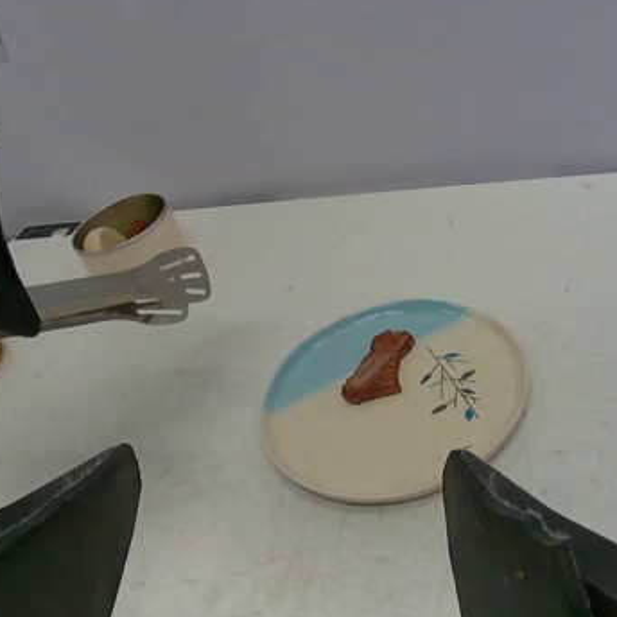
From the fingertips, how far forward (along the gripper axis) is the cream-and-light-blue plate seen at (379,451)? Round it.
21 cm.
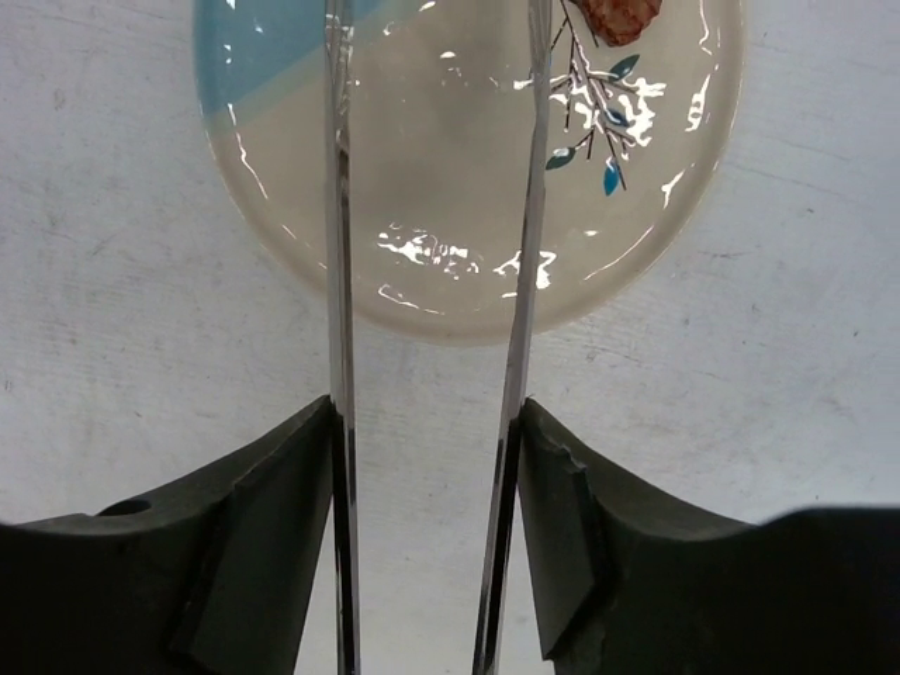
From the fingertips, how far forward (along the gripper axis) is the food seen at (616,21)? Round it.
14 cm.
